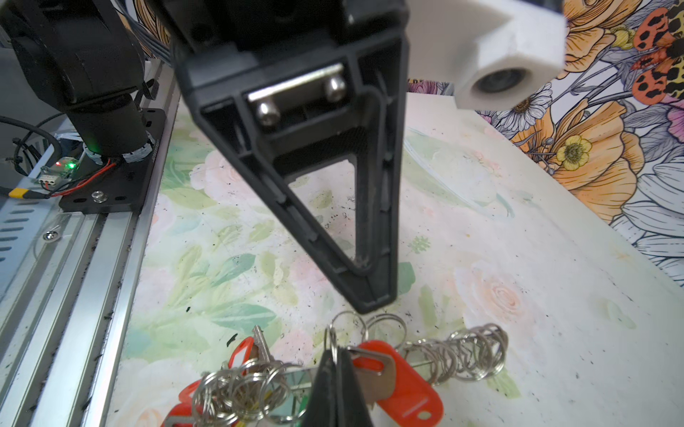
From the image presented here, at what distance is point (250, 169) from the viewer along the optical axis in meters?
0.070

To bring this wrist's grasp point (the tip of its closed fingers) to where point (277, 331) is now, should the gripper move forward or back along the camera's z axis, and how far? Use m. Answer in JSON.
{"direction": "forward", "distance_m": 0.122}

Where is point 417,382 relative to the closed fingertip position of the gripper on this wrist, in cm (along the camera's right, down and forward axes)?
(3.8, 1.6, 1.4)

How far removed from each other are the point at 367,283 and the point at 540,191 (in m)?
0.541

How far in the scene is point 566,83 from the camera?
0.502 metres

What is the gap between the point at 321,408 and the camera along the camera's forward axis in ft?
0.206

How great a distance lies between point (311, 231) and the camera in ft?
0.250

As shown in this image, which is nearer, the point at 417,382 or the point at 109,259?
the point at 417,382

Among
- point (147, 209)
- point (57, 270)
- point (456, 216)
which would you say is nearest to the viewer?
point (57, 270)

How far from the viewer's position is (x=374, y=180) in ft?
0.256

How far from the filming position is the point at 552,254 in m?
0.351

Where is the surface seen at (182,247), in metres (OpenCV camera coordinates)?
(-0.159, 0.022, 0.250)

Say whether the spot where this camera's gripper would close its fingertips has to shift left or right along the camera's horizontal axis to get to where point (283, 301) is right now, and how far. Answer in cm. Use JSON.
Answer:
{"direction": "left", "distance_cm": 4.9}

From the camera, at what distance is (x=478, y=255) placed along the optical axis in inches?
12.66

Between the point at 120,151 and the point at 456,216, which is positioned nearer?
the point at 120,151

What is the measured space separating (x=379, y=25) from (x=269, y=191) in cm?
5.3

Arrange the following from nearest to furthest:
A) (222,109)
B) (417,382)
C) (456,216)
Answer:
1. (222,109)
2. (417,382)
3. (456,216)

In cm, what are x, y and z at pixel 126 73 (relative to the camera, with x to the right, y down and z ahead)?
(-20.4, -14.1, 23.5)

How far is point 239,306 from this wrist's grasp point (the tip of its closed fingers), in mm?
158

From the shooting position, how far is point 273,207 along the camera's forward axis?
72mm

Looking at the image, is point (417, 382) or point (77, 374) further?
point (77, 374)

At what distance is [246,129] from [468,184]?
0.445 meters

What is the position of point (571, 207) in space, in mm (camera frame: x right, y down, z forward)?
(436, -32, 441)

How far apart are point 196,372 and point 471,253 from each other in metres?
0.328

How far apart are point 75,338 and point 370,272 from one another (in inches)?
9.94

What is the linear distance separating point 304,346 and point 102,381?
14.9 cm

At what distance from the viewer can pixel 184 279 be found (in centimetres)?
23.1
